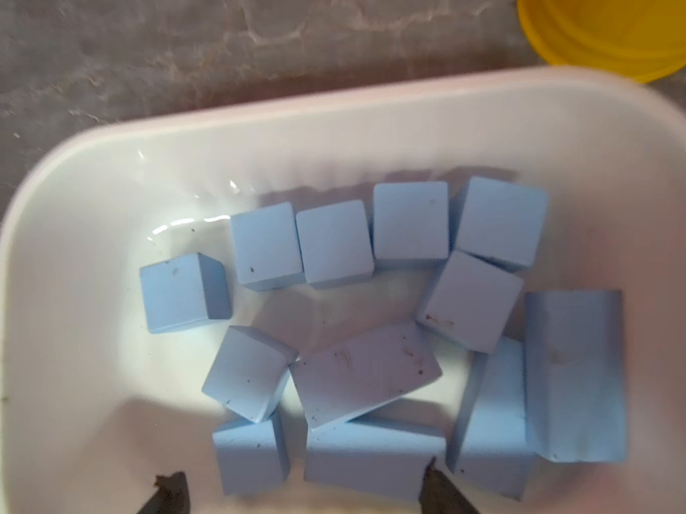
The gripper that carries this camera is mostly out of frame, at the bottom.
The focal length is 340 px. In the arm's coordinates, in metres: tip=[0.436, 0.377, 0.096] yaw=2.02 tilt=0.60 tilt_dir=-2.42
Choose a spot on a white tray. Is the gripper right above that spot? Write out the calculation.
White tray: pixel (348, 104)
Where the gripper would land: (328, 435)
Offset right in the image ≈ 0.012 m
Offset up in the image ≈ 0.113 m
Image right, in the arm's axes = (cos(yaw), sin(yaw)) = (cos(2.02), sin(2.02)) = (-0.434, 0.901)
Image up, in the arm's axes = (-sin(yaw), cos(yaw)) = (-0.901, -0.434)
Move = offset right * image right + offset up * image up = 0.012 * (-0.434, 0.901) + 0.113 * (-0.901, -0.434) = (-0.107, -0.038) m
Goal = tip + move = (0.436, 0.377) + (-0.107, -0.038) = (0.329, 0.339) m
Distance to move = sqrt((-0.107)^2 + (-0.038)^2) = 0.114 m
Lined up (within 0.02 m)? 0.114 >= 0.02, so no
